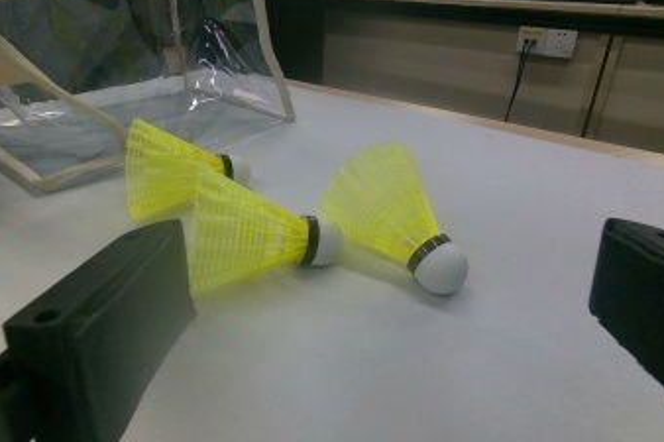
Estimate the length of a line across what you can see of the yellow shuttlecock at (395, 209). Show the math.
True size ≈ 8.6 cm
Endpoints: (344, 163), (466, 274)
Size in pixels = sqrt((466 - 344)^2 + (274 - 163)^2) = 165 px
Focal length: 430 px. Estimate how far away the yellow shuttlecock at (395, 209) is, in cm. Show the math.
Depth = focal length * true size / size in pixels = 430 * 8.6 / 165 = 22.4 cm
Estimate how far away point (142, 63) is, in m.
0.348
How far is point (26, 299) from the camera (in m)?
0.207
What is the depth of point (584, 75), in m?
1.372
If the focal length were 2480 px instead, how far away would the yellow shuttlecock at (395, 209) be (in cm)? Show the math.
Depth = focal length * true size / size in pixels = 2480 * 8.6 / 165 = 129.3 cm
